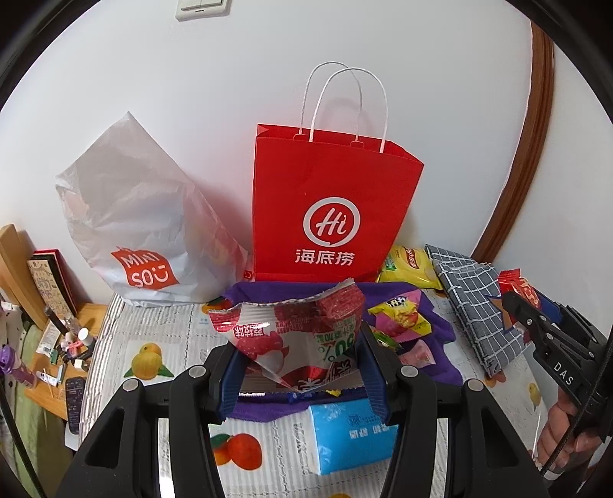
**Answer this for the image: the spot at pixel x=443, y=221 closer to the camera than the spot at pixel x=387, y=248? (yes/no)**
no

**quick q: the spot at pixel x=433, y=184 farther from cam than the spot at pixel x=293, y=384? (yes/no)**
yes

**checking depth order, the spot at pixel x=242, y=285 or the spot at pixel x=273, y=461 nearer the camera?**
spot at pixel x=273, y=461

